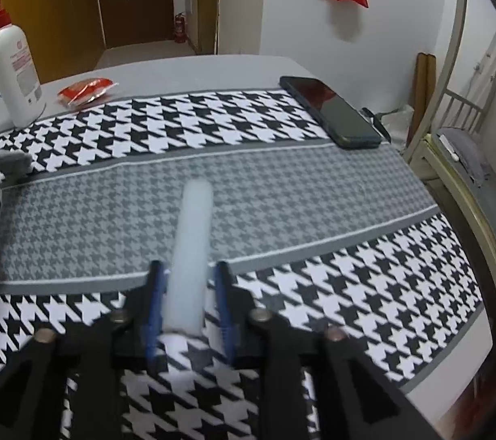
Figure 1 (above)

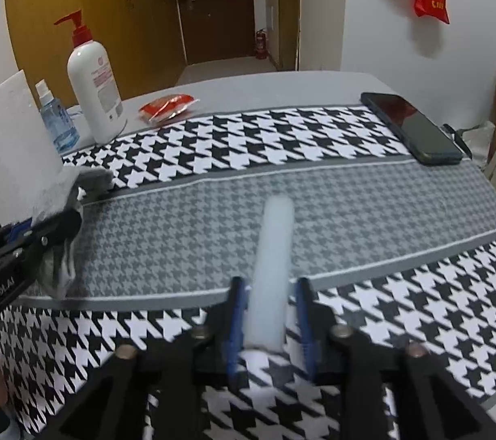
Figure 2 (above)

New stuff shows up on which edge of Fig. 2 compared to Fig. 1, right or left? left
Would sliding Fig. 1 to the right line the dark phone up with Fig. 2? yes
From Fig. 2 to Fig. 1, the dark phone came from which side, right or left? right
